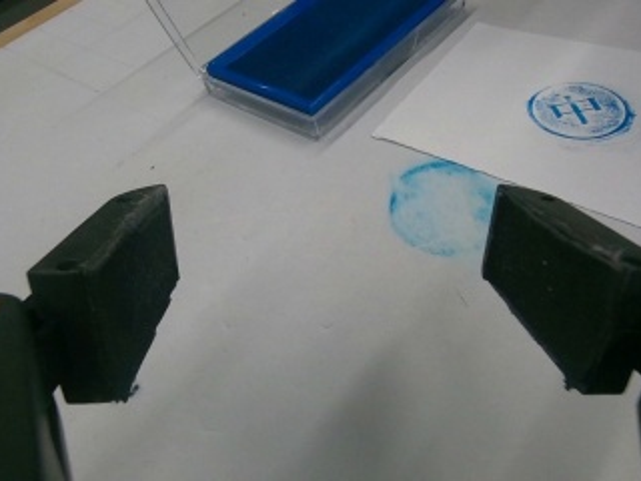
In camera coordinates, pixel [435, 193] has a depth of 18.0 cm.
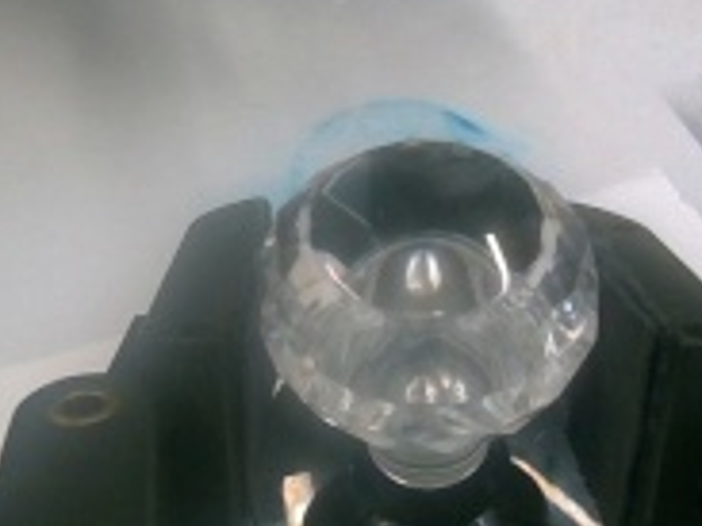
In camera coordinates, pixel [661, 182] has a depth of 17.3 cm.
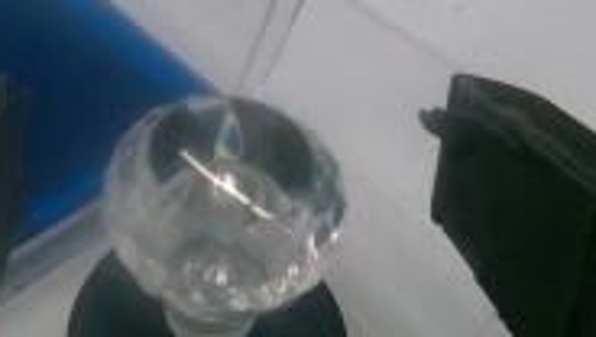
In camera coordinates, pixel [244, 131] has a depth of 9.7 cm.
